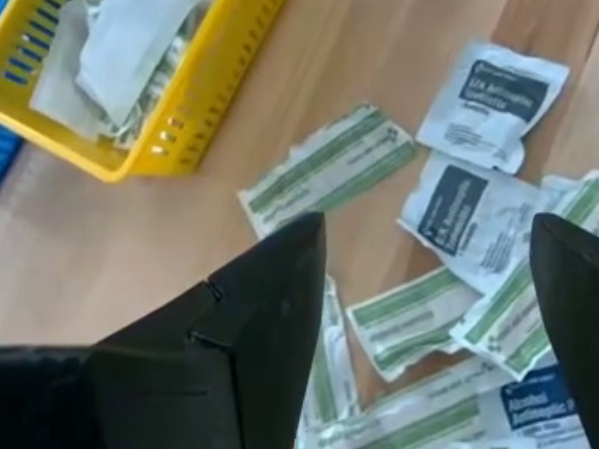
1. Let's figure out how wide the white square packet @ [502, 85] is. A rough figure will do. Tell me briefly.
I'd say 4 cm.
2. Let's figure out how wide the green-and-white strip @ [363, 147] is. A rough figure will do. Tell me briefly.
I'd say 3 cm.
3. How distant is the green-and-white strip @ [363, 147] from the white square packet @ [502, 85]? A rough figure will do. Tell me briefly.
Around 7 cm.
4. What's the z-distance of the green-striped strip @ [416, 293] from the camera? A rough figure will do. Tell me briefly.
23 cm from the camera.
5. how long the green-and-white strip @ [363, 147] in real life
A rough figure will do. Tell me briefly.
Best guess, 8 cm.
